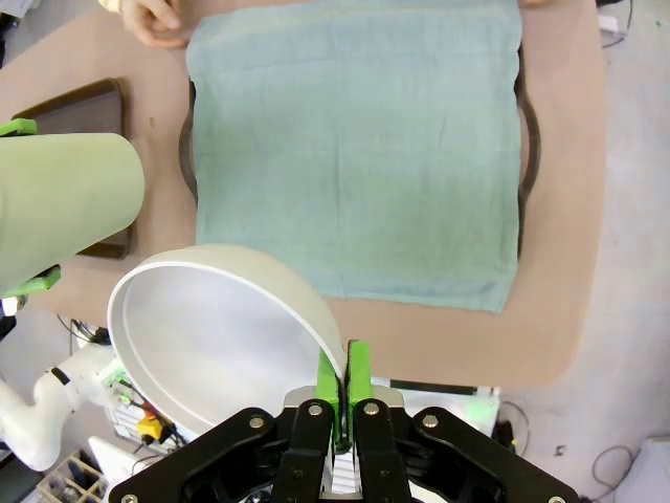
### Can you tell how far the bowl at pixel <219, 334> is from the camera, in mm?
171 mm

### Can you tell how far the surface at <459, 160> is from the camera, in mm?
389 mm

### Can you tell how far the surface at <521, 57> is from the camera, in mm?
327 mm

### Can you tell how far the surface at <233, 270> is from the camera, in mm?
118 mm

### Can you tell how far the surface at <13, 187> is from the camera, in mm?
113 mm

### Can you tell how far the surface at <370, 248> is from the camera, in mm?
436 mm

